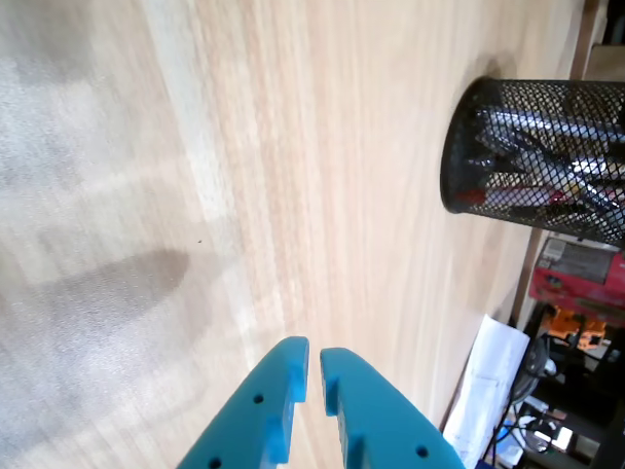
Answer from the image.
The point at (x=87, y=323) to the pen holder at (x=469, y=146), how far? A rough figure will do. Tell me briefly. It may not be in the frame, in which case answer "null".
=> Close to 27 cm.
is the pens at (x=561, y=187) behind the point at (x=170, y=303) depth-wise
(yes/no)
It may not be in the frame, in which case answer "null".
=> yes
